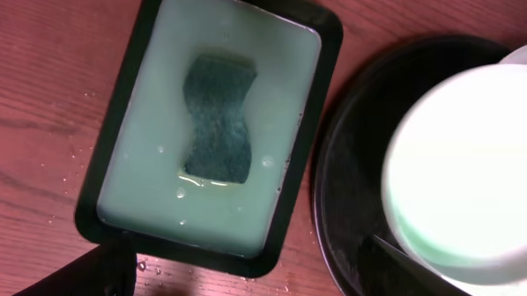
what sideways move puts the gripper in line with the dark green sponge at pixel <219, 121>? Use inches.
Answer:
left 1.1 in
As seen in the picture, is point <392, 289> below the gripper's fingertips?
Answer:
yes
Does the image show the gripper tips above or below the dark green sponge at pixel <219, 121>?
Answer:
below
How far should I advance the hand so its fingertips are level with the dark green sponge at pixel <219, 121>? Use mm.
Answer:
194 mm
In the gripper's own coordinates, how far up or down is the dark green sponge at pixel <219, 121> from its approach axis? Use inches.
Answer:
down 1.2 in
